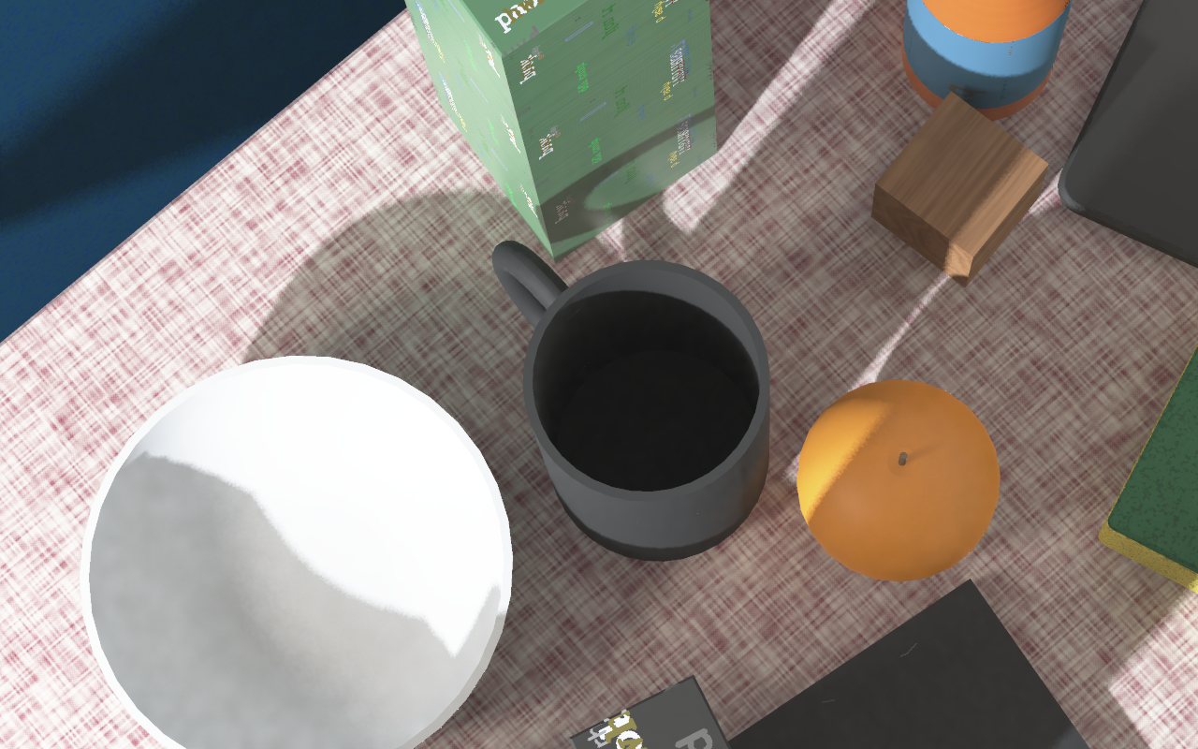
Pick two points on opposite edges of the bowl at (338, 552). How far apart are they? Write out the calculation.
Actual size ≈ 14.1 cm
Endpoints: (81, 552), (511, 552)
Size in the image = 511 − 81 = 430 px
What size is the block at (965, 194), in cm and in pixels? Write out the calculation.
Actual size ≈ 4.6 cm
Endpoints: (904, 148), (1011, 229)
Size in the image = √((1011 − 904)² + (229 − 148)²) = 134 px
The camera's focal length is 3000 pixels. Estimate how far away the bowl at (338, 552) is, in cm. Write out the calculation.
Depth = focal length × actual size ÷ size in the image = 3000 × 14.1 ÷ 430 = 98.4 cm
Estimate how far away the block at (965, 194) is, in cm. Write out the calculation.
Depth = focal length × actual size ÷ size in the image = 3000 × 4.6 ÷ 134 = 103.0 cm
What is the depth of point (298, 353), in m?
1.041
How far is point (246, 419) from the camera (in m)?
1.015
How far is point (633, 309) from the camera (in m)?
0.972
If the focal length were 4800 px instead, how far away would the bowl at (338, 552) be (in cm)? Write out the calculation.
Depth = focal length × actual size ÷ size in the image = 4800 × 14.1 ÷ 430 = 157.4 cm
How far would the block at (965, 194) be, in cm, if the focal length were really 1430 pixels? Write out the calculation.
Depth = focal length × actual size ÷ size in the image = 1430 × 4.6 ÷ 134 = 49.1 cm
